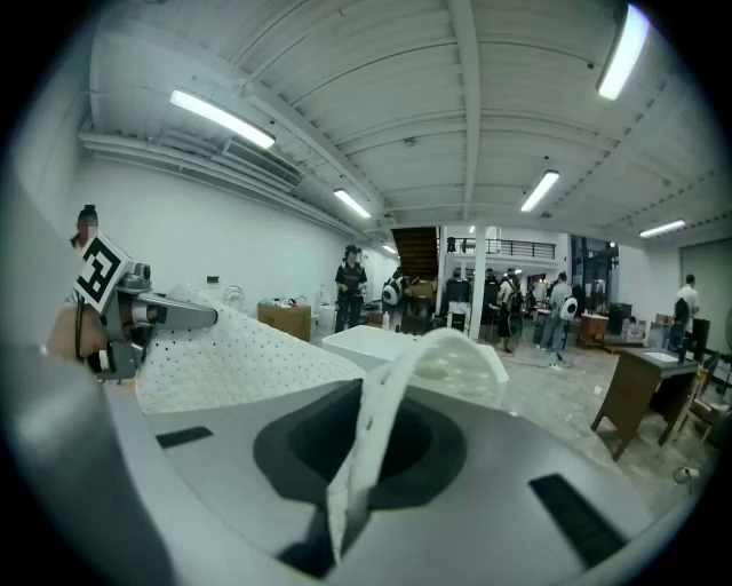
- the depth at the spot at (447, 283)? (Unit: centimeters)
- approximately 404.6 centimeters
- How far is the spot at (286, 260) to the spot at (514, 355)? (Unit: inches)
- approximately 190.7 inches
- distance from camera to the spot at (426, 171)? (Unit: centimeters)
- approximately 229.5 centimeters
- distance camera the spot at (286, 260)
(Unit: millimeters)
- approximately 3348 millimeters
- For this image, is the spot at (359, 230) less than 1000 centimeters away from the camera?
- yep
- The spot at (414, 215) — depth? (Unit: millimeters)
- approximately 4049 millimeters
